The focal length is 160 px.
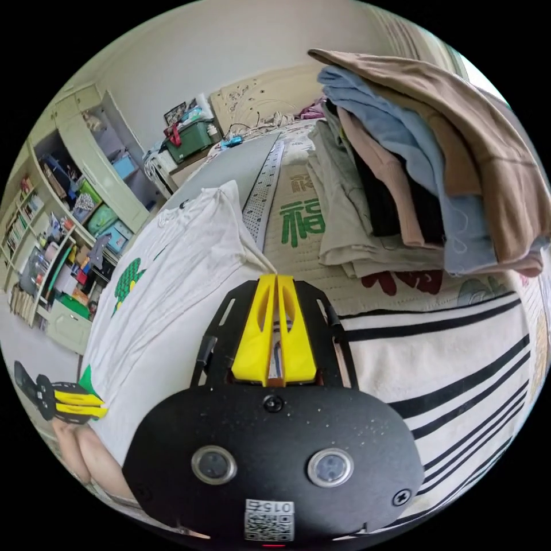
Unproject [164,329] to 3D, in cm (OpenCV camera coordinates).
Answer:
(-16.4, 7.8, 20.5)

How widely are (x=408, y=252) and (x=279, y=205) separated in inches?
9.57

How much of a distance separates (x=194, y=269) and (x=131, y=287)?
9.97 inches

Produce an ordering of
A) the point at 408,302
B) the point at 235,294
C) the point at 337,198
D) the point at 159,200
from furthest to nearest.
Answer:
the point at 159,200 → the point at 337,198 → the point at 408,302 → the point at 235,294

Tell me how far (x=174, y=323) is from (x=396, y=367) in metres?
0.262

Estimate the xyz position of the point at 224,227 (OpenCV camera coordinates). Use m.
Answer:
(-0.088, -0.091, 0.276)

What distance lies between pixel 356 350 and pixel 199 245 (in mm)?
290

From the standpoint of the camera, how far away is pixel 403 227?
0.101m

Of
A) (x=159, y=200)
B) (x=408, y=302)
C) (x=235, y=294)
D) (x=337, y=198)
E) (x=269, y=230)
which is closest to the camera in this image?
(x=235, y=294)

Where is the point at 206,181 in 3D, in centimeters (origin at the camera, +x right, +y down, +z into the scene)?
(-28.8, -41.4, 58.9)

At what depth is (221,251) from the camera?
0.782 feet

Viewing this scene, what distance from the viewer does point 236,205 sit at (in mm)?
314

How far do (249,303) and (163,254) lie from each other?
0.323 m

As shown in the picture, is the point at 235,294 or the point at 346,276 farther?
the point at 346,276

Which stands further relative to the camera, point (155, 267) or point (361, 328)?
point (155, 267)

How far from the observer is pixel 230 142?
3.670 ft

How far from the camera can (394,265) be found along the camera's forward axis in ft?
0.500

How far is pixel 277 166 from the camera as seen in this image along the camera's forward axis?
43.4 centimetres

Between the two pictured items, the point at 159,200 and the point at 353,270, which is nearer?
the point at 353,270

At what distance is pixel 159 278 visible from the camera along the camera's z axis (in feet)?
0.879

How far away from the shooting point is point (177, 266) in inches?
10.65

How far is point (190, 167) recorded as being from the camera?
134.5 centimetres

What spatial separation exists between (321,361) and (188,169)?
78.05 inches
